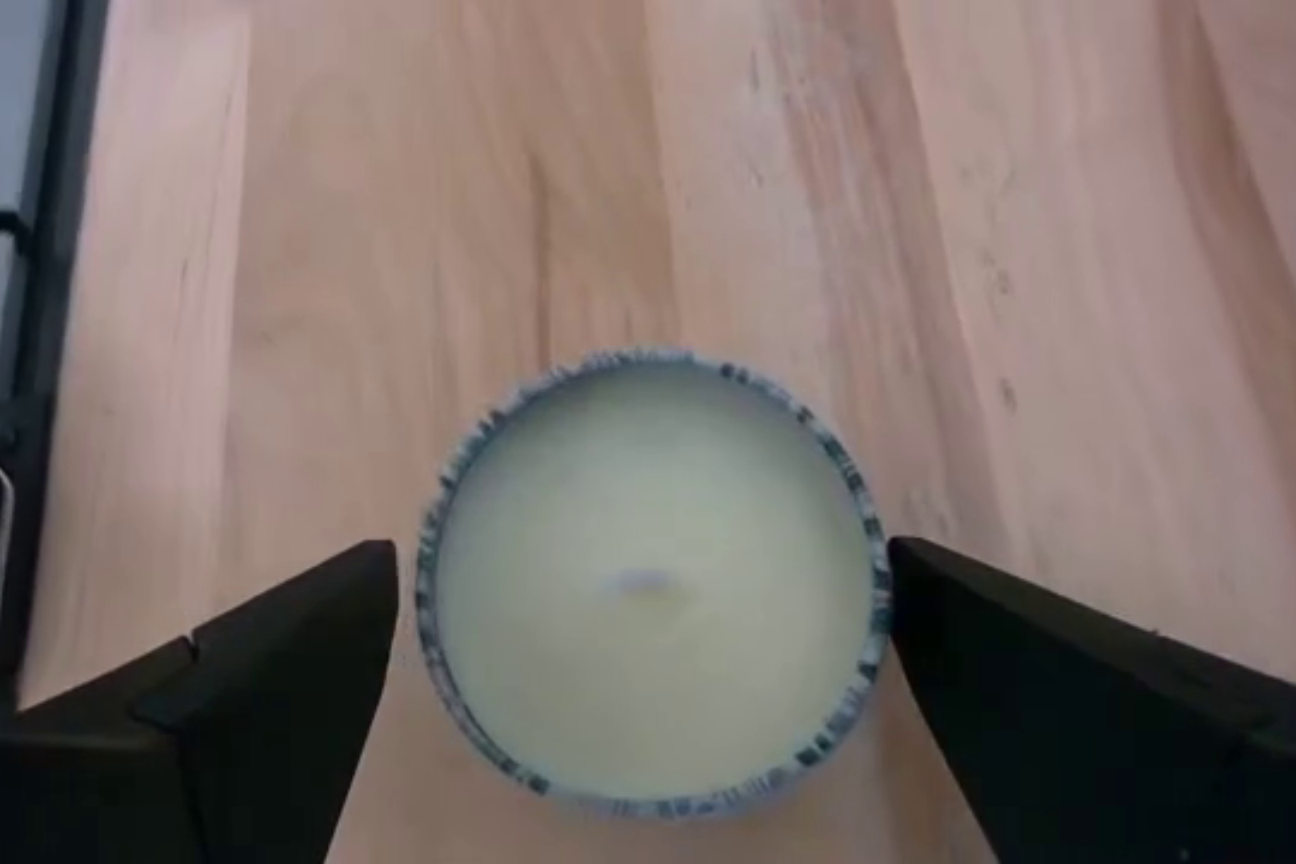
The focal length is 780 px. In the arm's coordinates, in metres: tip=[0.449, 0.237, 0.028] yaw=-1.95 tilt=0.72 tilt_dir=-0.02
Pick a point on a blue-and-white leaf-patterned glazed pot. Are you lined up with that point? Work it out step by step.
Blue-and-white leaf-patterned glazed pot: at (646, 577)
Spot straight below the gripper: (637, 569)
Gap right in the picture ≈ 0.002 m
Gap up in the picture ≈ -0.001 m
Picture right, in the arm's axes = (cos(yaw), sin(yaw)) = (cos(-1.95), sin(-1.95)) = (-0.370, -0.929)
Picture up, in the arm's axes = (-sin(yaw), cos(yaw)) = (0.929, -0.370)
Move = gap right × picture right + gap up × picture up = 0.002 × (-0.370, -0.929) + (-0.001) × (0.929, -0.370) = (-0.002, -0.001) m
Goal = tip + move = (0.449, 0.237) + (-0.002, -0.001) = (0.447, 0.236) m
Distance to move = √((-0.002)² + (-0.001)²) = 0.002 m
Lined up (within 0.02 m)? 0.002 < 0.02, so yes
